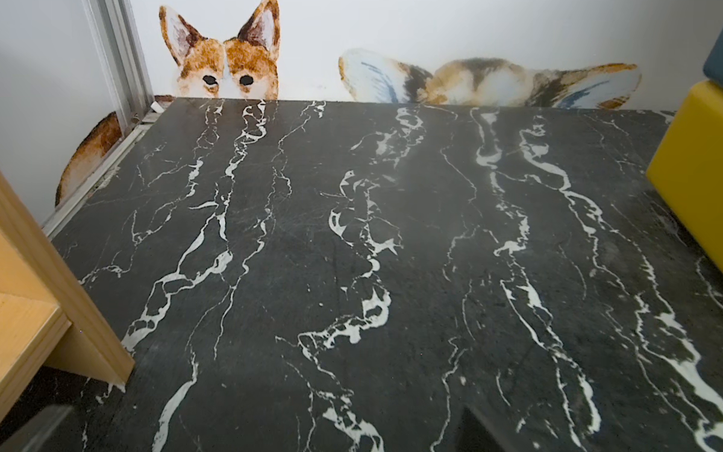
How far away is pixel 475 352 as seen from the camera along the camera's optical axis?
0.235 metres

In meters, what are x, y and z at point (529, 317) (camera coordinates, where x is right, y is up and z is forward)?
(0.088, -0.046, 0.255)

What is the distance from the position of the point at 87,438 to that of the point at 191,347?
62 mm

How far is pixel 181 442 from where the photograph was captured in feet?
0.595

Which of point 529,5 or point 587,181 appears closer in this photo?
point 587,181

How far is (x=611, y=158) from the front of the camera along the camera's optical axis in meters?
0.381

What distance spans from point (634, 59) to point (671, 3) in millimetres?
47

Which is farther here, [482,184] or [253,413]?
[482,184]

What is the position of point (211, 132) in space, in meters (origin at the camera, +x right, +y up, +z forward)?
(-0.154, 0.090, 0.388)

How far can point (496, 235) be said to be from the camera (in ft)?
0.995

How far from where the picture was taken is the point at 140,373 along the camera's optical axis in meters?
0.201

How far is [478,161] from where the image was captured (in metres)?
0.368

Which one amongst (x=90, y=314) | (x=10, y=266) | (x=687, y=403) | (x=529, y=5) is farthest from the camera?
(x=529, y=5)

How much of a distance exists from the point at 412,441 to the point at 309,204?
0.169 m

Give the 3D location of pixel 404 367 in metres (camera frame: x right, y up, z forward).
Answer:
(0.019, -0.068, 0.224)

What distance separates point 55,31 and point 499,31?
1.400ft

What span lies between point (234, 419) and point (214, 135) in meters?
0.272

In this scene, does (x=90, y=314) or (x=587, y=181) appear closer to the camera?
(x=90, y=314)

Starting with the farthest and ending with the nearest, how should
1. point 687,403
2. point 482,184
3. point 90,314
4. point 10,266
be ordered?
point 482,184 → point 687,403 → point 90,314 → point 10,266

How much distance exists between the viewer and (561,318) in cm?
25.8

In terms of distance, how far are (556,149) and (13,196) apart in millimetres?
390

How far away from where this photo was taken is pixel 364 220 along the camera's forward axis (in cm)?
30.4

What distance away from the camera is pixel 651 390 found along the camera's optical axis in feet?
0.762
